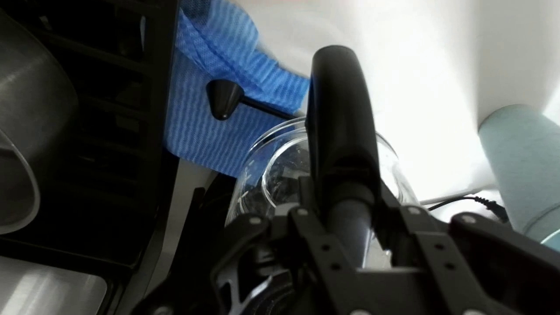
Camera-to-spot at [461, 92] range? Reply in plain English.
Estimated at 0.303 m.

The spot at [360, 197] is how far from the camera? Reply in plain English.
Roughly 0.145 m from the viewpoint.

The spot at [38, 96] closer than 0.1 m to the lens?
nope

What is the depth value of the spot at [480, 230]? Reply in plain English.
Maybe 0.112 m.

I need to know if the spot at [411, 125] is closer than 0.7 m to the camera.
yep

